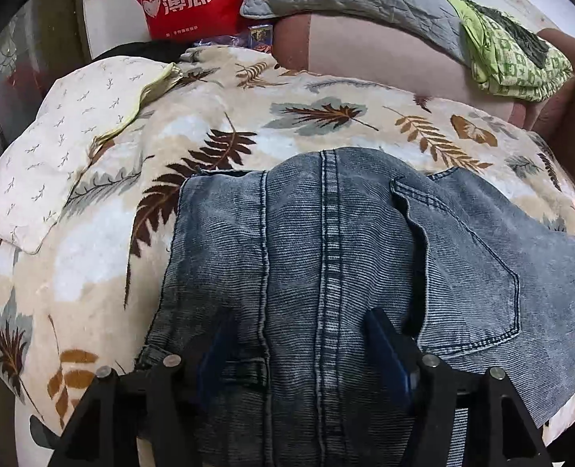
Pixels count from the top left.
**Question:** Along the viewing direction, how far away is the back pocket at column 471, row 278? Report lengths in cm. Tell me briefly.
**Answer:** Close to 12.6 centimeters.

**Question:** What is the distance between the camera and the surface at column 198, row 168? Report lengths in cm. Tell me briefly.
**Answer:** 20.9 centimeters or so.

**Question:** How far does the camera sit from the surface at column 355, row 430? Report lengths in cm. Tell me briefly.
**Answer:** Its depth is about 7.7 centimeters.

**Question:** Depth estimate for the leaf-print blanket at column 227, row 113, please. Report lengths in cm. Tell me briefly.
**Answer:** Roughly 28.0 centimeters from the viewpoint.

**Question:** how far away is the back pocket at column 471, row 278 from the leaf-print blanket at column 227, row 113
Report lengths in cm. Tell me briefly.
**Answer:** 30.8 centimeters

**Question:** What is the depth value of the surface at column 378, row 233? Report lengths in cm. Tell me briefly.
**Answer:** I'd estimate 12.5 centimeters.

